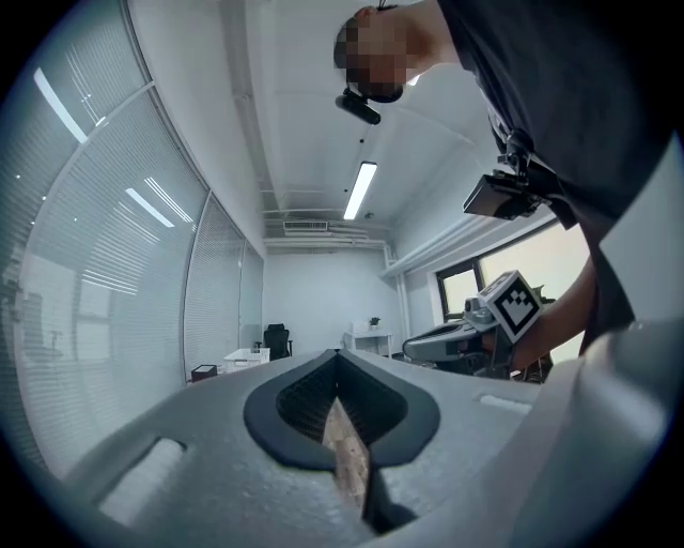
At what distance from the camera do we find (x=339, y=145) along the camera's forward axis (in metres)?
2.017

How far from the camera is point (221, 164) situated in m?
1.341

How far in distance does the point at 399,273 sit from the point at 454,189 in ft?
6.971

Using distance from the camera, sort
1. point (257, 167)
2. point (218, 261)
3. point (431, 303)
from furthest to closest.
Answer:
1. point (431, 303)
2. point (257, 167)
3. point (218, 261)

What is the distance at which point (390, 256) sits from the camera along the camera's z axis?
3884mm

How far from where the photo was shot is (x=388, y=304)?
3.900m

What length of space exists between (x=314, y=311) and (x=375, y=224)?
254.8 centimetres

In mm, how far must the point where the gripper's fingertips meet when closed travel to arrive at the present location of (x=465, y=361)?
168

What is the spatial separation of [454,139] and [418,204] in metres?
1.438

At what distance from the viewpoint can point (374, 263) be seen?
13.627 ft

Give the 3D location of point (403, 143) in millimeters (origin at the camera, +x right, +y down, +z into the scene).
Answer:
(932, -1924, 1940)

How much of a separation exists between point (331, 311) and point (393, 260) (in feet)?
6.176

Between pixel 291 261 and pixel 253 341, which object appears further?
pixel 291 261

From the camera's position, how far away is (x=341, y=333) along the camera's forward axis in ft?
11.411

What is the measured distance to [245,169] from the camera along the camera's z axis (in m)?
1.986

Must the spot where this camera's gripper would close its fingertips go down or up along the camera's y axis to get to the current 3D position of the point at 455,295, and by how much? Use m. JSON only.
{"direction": "down", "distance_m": 0.383}

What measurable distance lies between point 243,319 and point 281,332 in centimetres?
112.6

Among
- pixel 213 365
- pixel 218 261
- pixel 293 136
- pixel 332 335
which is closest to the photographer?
pixel 213 365

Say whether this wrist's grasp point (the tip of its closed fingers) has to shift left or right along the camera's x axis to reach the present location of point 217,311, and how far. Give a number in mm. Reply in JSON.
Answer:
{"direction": "left", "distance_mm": 1325}

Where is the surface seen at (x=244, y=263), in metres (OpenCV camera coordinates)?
(-1.481, -0.141, 2.260)

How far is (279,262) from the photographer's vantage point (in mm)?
3652

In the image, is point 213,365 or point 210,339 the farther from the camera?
point 210,339

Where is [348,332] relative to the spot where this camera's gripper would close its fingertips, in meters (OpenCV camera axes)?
(0.166, 1.224, 3.242)

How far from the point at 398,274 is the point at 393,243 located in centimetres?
85.7

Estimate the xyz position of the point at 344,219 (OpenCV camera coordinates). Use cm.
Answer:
(9.2, -128.2, 378.0)

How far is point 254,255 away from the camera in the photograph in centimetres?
275.8
